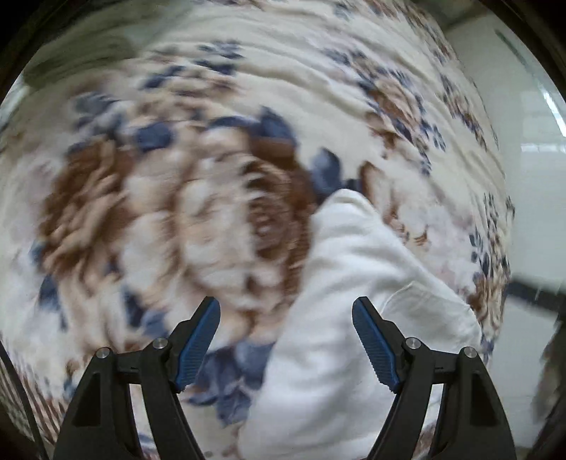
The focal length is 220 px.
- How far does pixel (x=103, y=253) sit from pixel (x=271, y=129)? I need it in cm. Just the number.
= 19.6
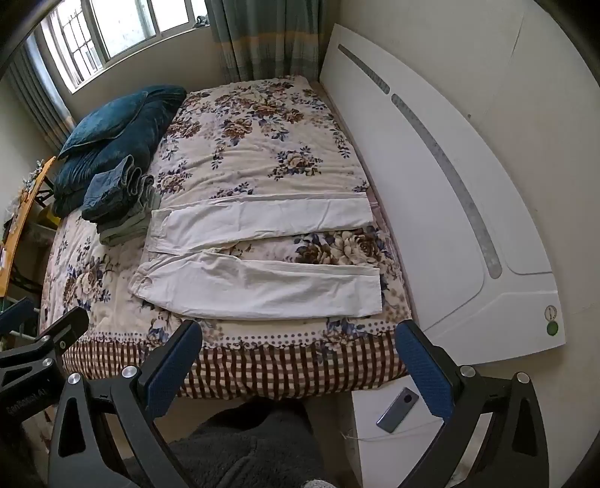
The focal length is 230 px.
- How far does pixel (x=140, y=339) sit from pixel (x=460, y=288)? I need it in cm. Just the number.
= 92.1
